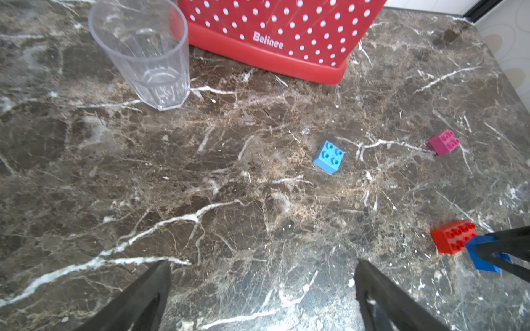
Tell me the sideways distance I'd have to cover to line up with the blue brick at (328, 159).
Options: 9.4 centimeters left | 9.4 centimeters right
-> 9.4 centimeters right
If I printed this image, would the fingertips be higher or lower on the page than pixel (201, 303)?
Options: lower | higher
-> higher
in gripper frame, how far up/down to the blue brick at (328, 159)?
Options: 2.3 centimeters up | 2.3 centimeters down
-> 2.3 centimeters down
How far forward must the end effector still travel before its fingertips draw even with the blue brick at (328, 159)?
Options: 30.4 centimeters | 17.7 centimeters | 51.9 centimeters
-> 17.7 centimeters
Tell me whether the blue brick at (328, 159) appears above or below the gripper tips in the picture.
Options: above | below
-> above
